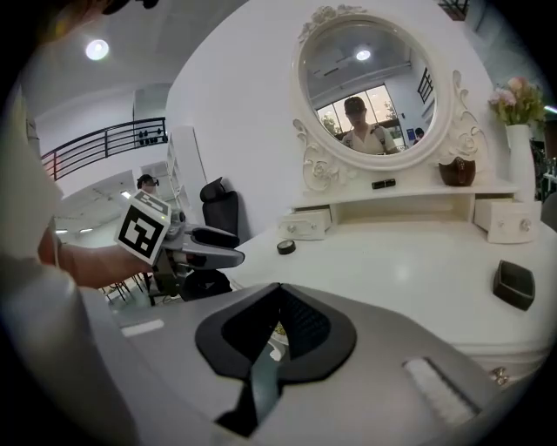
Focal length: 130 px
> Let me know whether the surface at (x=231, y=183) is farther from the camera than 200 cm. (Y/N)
N.
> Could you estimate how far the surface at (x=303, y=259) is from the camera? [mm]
289
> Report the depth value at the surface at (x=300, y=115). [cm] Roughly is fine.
43
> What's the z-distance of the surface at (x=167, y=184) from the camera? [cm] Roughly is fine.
213
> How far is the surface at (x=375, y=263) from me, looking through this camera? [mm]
200
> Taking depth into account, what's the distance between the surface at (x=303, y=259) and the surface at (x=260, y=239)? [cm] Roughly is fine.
23
